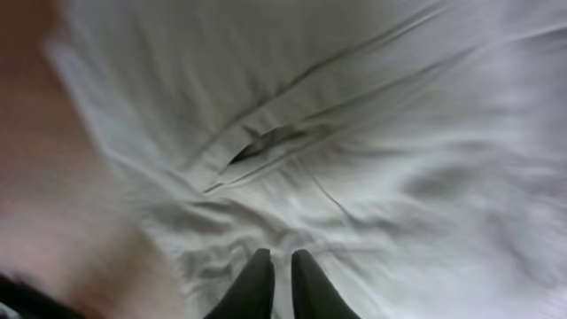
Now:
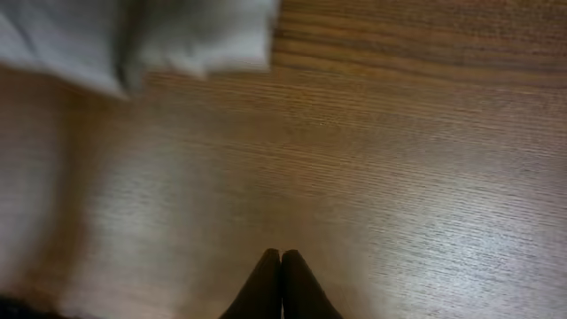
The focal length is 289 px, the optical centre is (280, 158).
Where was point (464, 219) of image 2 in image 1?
out of view
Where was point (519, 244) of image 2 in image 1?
out of view
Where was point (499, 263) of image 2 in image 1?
out of view
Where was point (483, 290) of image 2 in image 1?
out of view
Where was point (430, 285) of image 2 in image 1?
out of view
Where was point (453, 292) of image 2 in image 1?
out of view
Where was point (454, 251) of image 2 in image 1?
out of view
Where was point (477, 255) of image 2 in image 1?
out of view
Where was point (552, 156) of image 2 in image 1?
out of view
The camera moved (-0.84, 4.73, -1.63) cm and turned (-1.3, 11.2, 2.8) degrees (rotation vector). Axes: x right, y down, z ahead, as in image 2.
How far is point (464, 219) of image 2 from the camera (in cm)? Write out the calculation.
Same point in image 1: out of view, so can't triangulate
Depth ≈ 21.5 cm
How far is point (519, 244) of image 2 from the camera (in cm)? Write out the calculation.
Same point in image 1: out of view, so can't triangulate
Depth ≈ 21.2 cm
